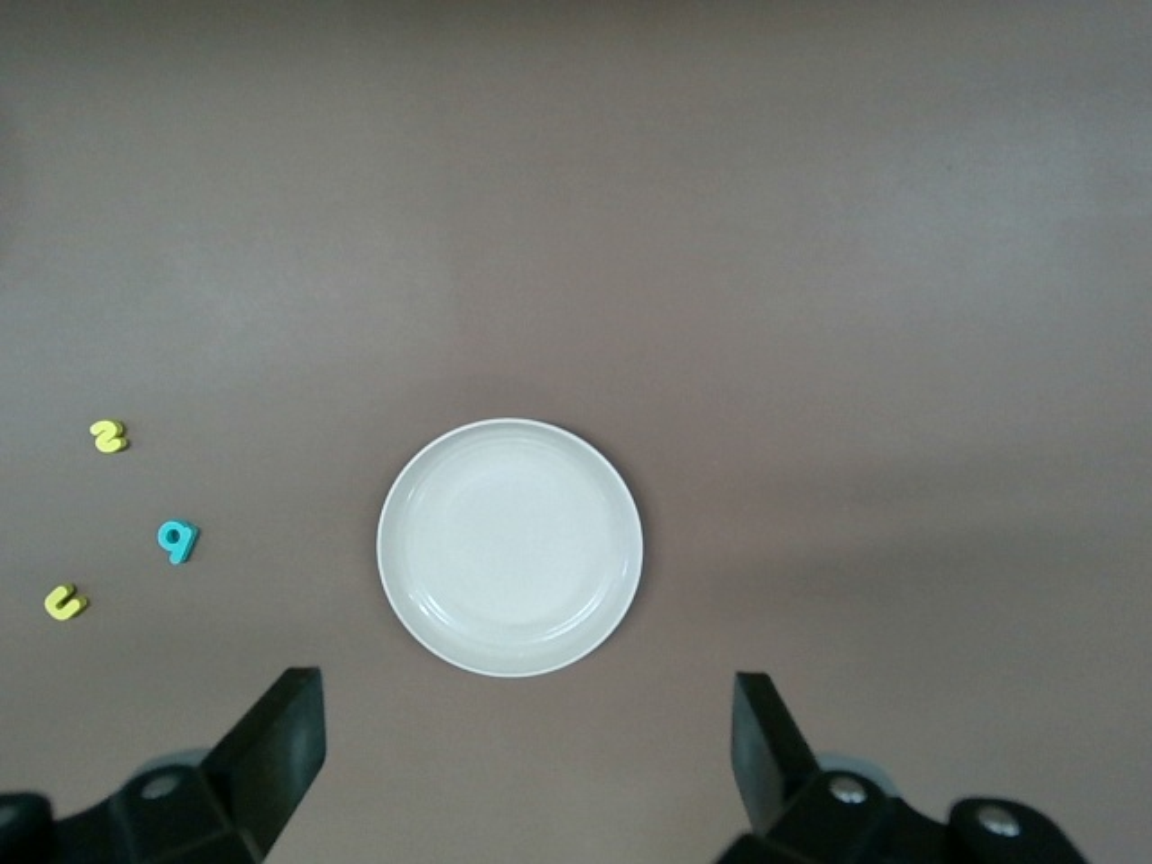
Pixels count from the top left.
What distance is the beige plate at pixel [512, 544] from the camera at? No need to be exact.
Approximately 54 centimetres.
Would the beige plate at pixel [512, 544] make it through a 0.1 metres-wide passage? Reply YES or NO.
NO.
